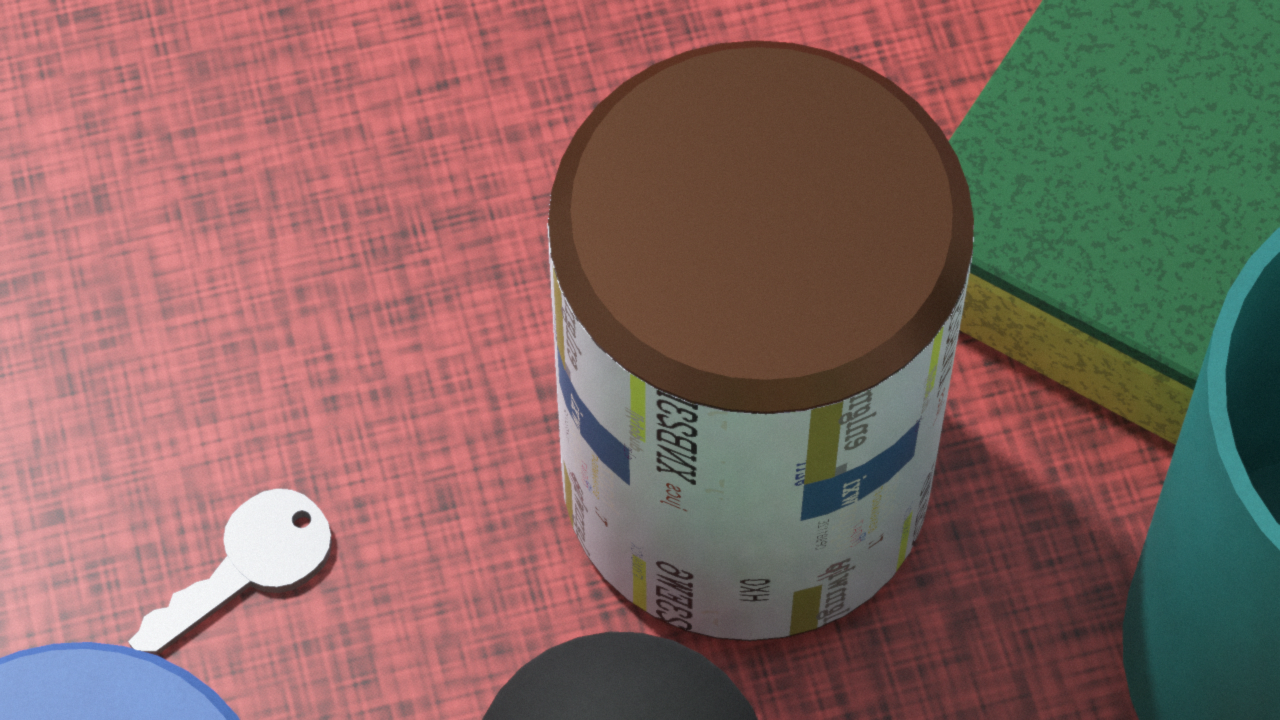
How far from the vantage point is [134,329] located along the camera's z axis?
2.248ft

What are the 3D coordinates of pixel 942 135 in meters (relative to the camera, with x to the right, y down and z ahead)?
(0.053, -0.039, 0.582)

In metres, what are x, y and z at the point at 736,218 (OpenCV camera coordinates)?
(0.017, -0.024, 0.570)

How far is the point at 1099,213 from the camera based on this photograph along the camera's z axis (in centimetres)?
66.0

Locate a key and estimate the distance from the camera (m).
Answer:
[247, 563], 0.657 m

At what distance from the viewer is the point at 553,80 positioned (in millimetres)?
712

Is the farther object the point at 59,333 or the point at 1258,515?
the point at 59,333

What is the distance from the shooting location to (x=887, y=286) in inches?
22.21

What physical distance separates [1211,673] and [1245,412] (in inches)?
2.42

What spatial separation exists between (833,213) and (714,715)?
0.094m

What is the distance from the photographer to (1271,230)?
2.161 ft

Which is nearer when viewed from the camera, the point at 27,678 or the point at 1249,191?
the point at 27,678

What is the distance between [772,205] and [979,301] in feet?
0.352

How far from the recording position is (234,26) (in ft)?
2.359

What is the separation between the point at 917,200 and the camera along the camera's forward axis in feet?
1.876

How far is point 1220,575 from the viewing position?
56.7 cm

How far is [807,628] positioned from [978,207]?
91 millimetres

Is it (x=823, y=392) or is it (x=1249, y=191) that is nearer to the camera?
(x=823, y=392)
